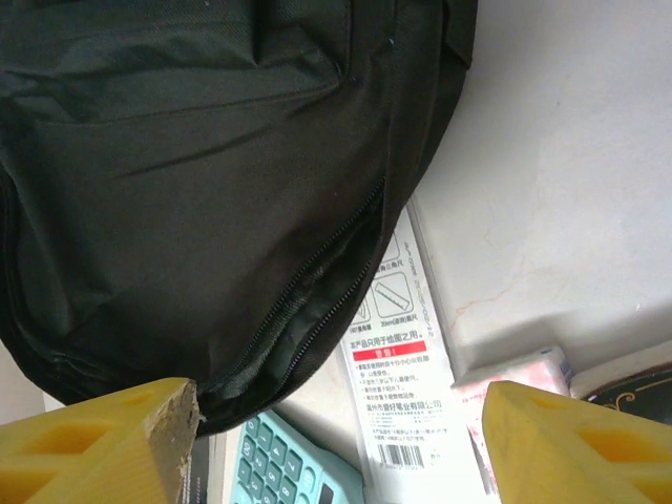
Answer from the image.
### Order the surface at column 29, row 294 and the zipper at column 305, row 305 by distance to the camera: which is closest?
The zipper at column 305, row 305.

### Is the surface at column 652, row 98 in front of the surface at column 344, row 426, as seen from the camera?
Yes.

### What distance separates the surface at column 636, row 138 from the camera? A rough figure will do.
178 millimetres.

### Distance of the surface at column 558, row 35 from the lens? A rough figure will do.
195 millimetres.

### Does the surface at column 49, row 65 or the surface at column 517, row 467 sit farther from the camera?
The surface at column 49, row 65.

